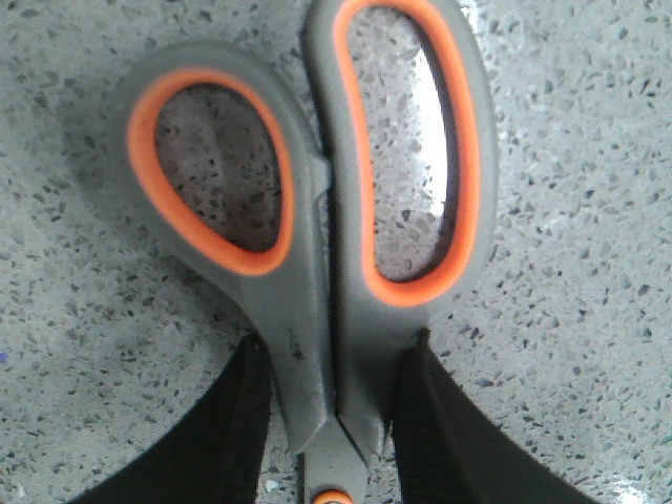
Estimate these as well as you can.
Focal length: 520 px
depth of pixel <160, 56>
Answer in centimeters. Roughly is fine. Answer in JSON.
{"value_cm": 11}
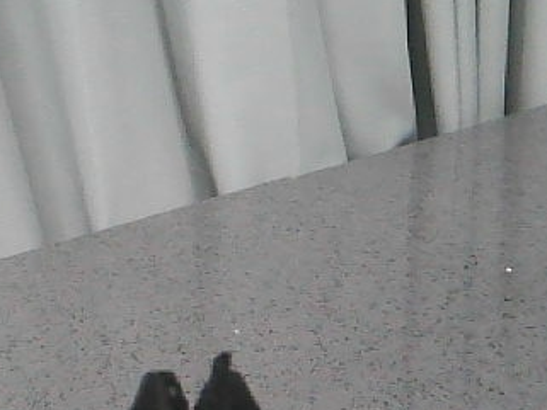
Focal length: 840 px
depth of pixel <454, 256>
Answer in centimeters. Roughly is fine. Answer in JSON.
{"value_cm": 58}
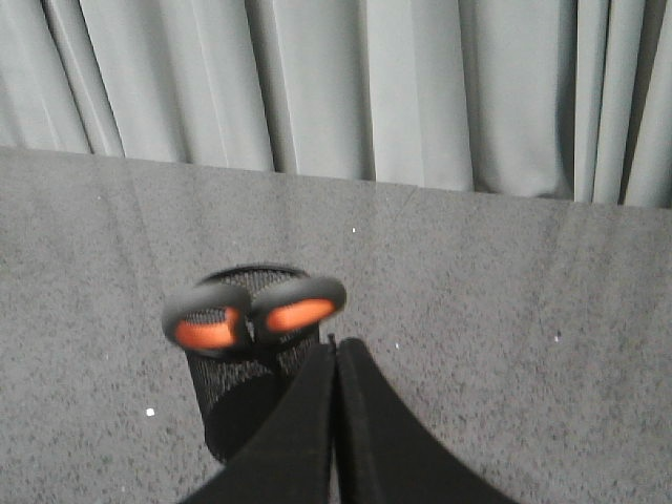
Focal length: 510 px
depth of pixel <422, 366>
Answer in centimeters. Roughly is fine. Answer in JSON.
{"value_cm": 38}
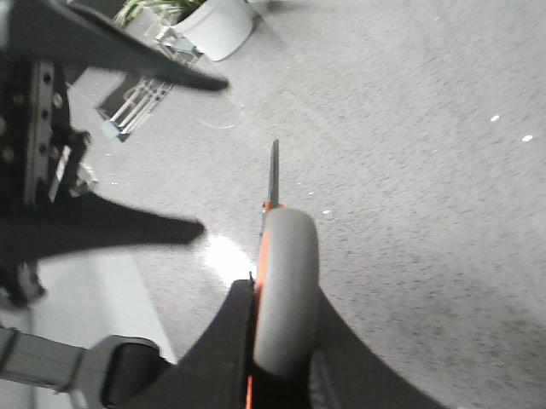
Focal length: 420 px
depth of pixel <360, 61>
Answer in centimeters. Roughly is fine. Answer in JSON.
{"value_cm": 67}
